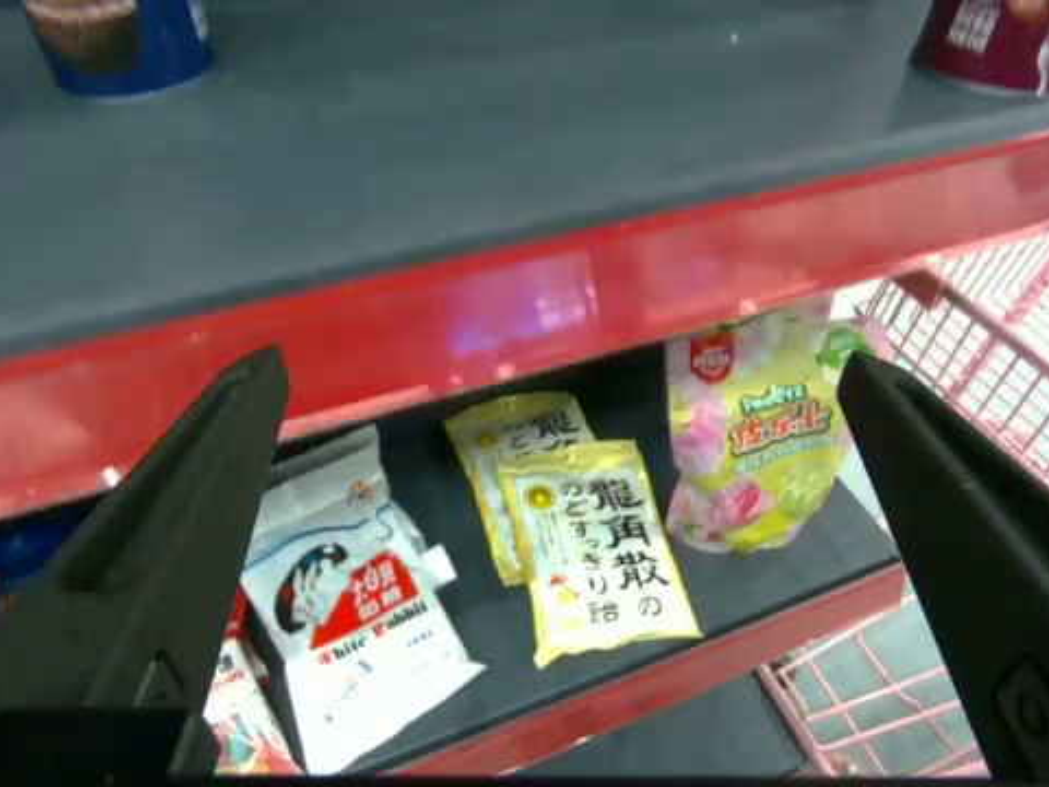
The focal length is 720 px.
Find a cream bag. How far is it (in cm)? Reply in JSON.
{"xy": [608, 554], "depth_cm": 57.9}
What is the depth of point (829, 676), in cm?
97.7
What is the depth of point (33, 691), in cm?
6.7
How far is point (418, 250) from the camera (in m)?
0.214
